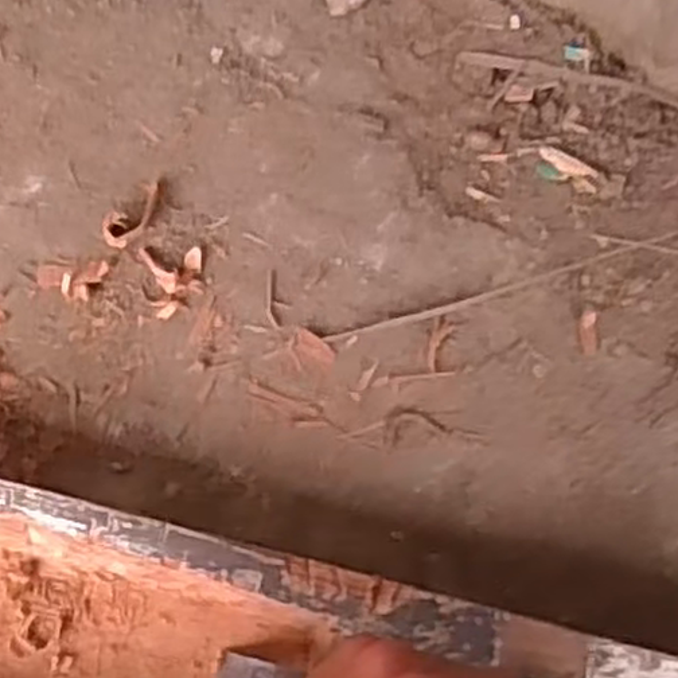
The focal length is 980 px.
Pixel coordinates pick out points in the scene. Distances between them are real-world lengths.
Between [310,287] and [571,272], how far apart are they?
0.160 m

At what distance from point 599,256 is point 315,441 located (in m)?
0.210

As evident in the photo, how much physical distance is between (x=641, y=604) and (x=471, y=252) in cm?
22.9

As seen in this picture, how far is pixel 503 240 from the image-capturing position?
61.7 cm

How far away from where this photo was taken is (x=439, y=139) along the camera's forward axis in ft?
2.080

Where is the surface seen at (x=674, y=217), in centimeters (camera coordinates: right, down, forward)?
(20.4, -7.3, 64.2)

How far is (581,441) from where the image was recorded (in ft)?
1.938

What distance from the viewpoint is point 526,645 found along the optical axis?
19.92 inches

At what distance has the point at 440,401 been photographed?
1.903 feet

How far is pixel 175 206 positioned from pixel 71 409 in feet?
0.442

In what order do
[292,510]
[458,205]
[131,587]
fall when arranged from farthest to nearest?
[458,205]
[292,510]
[131,587]

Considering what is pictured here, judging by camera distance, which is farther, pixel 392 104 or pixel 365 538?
pixel 392 104

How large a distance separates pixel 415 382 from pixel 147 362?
0.155 meters

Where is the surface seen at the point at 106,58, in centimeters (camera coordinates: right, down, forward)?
(-14.0, -16.7, 59.9)

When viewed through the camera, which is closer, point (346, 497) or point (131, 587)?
point (131, 587)

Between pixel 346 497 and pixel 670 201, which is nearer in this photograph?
pixel 346 497

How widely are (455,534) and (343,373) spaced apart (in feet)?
0.374

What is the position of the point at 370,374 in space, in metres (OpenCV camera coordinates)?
(0.018, 0.021, 0.576)

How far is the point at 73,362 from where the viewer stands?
1.823 feet

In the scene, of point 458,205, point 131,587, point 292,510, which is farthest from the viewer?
point 458,205

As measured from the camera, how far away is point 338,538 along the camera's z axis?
1.849 ft

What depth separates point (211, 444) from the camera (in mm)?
558

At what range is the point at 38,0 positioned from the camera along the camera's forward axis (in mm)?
598
